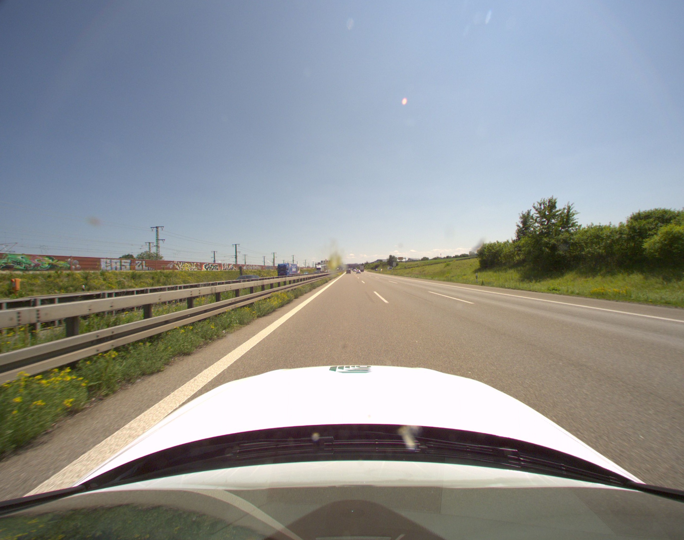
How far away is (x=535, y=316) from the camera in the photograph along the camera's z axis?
794 centimetres

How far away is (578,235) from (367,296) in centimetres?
2148

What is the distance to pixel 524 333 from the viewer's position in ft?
19.4

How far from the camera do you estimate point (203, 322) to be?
19.4 ft

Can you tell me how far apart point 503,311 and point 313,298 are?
875 centimetres

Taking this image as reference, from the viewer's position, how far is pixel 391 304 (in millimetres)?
11010

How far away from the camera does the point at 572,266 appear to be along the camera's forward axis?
2474cm

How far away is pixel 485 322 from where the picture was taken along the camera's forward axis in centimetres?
715

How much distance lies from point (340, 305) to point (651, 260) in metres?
25.1

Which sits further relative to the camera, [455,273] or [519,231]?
[455,273]

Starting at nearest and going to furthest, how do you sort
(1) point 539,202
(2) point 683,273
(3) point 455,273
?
1. (2) point 683,273
2. (1) point 539,202
3. (3) point 455,273

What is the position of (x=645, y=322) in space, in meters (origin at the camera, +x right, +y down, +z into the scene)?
(8.21, 1.46, 7.02)

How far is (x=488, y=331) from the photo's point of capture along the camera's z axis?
241 inches

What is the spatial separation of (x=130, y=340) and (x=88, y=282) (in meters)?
40.4

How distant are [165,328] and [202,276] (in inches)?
2449

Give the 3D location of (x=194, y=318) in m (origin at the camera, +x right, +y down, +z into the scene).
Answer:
(-3.44, 1.11, 5.78)

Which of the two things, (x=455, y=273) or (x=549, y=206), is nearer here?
(x=549, y=206)

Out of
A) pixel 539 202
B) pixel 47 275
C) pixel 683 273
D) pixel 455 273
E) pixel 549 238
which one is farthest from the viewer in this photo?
pixel 455 273

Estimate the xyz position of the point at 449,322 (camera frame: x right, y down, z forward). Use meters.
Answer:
(2.89, 1.50, 7.21)

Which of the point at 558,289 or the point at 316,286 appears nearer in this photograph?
the point at 558,289

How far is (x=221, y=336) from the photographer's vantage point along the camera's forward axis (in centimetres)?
596

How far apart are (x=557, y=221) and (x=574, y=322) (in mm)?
28496

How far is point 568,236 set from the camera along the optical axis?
24.8 m
